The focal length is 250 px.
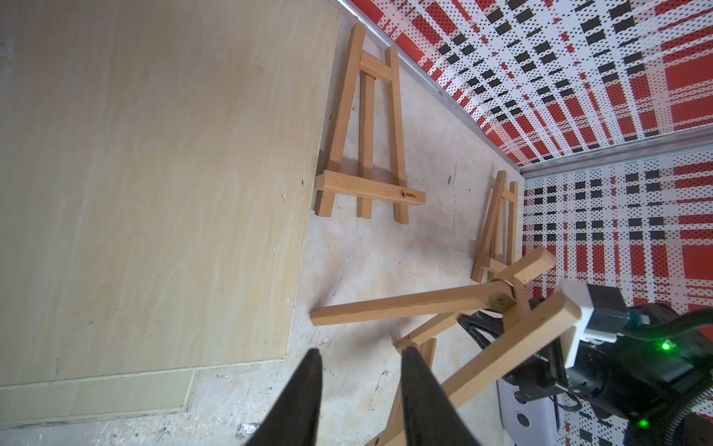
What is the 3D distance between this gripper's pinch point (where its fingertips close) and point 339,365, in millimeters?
295

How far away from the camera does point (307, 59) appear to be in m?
0.333

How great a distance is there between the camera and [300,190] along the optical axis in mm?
319

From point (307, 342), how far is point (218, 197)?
20.1cm

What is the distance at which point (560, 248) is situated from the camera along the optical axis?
27.98 inches

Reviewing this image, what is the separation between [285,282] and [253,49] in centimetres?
25.9

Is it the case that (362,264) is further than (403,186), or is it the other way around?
(403,186)

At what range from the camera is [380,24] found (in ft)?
1.556

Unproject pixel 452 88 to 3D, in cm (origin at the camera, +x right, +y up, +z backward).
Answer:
(21.6, 28.9, -58.5)

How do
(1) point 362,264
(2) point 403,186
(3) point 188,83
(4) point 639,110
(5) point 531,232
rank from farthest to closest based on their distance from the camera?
(5) point 531,232 → (4) point 639,110 → (2) point 403,186 → (1) point 362,264 → (3) point 188,83

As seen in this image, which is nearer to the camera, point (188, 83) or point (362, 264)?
point (188, 83)

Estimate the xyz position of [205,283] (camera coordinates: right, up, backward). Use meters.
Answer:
(-0.160, -0.061, -0.260)

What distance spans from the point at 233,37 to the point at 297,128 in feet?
0.359

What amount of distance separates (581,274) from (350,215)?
676 millimetres

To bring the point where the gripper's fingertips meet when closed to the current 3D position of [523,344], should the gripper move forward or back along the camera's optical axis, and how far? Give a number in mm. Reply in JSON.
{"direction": "forward", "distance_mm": 126}

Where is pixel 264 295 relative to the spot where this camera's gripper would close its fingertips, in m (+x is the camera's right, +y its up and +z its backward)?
(-0.110, -0.030, -0.194)

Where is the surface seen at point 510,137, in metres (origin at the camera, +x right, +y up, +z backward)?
(0.420, 0.217, -0.701)

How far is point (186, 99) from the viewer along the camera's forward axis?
0.825 ft

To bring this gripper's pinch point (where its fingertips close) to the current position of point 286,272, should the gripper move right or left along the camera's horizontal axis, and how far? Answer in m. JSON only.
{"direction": "left", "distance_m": 0.089}

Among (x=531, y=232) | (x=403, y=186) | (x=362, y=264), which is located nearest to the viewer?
(x=362, y=264)

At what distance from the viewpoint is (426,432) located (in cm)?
6.2

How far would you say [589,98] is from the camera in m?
0.535

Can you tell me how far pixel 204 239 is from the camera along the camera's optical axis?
0.261 m

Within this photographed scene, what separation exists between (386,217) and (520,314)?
0.231 m

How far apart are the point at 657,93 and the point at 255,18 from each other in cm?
72.9

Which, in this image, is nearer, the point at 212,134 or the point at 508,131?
the point at 212,134

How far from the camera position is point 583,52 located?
45.0cm
